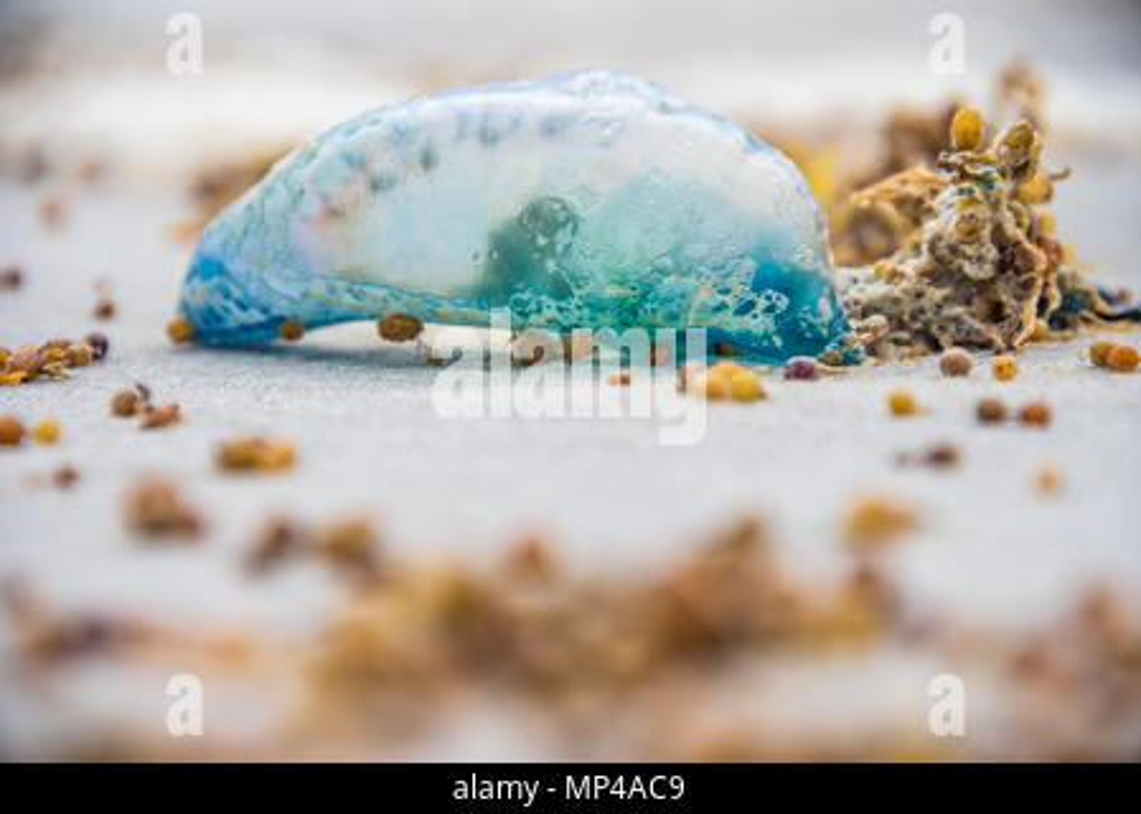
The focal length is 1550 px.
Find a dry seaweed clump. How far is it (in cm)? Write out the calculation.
Location: (580, 627)
Opposite edges: (316, 657), (885, 596)
Size in the image = sqrt((885 - 316)^2 + (657 - 596)^2) = 572 px
Real size: about 5.3 cm
Depth = focal length * real size / size in the image = 1550 * 5.3 / 572 = 14.4 cm
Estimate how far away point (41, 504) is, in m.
0.168
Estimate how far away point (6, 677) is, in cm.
14.1
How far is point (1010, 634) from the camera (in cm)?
14.6
